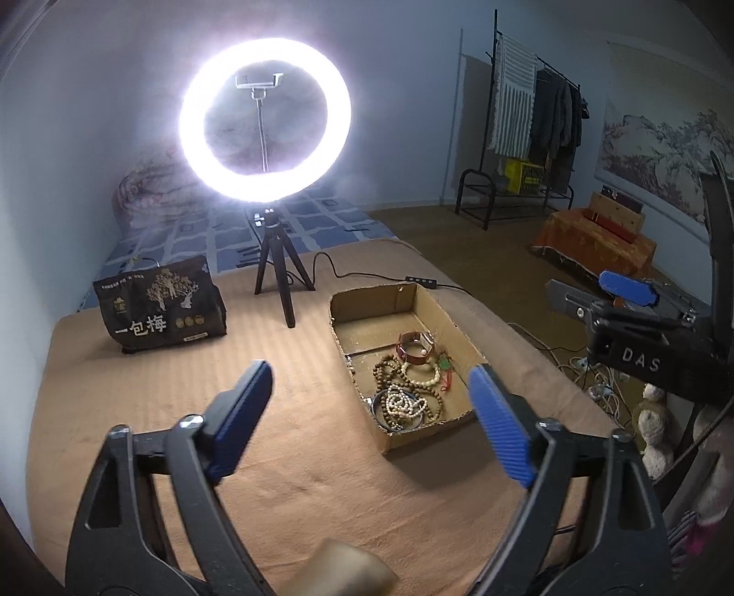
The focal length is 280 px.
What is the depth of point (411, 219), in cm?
192.0
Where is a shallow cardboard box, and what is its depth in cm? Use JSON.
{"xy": [368, 317], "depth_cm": 50.8}
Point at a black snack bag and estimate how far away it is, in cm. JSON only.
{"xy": [169, 305], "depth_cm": 39.1}
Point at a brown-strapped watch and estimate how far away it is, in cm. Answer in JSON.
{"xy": [421, 338], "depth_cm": 44.7}
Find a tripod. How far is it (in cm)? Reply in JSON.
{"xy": [276, 239], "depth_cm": 46.0}
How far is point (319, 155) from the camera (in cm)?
39.8
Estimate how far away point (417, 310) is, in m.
0.515
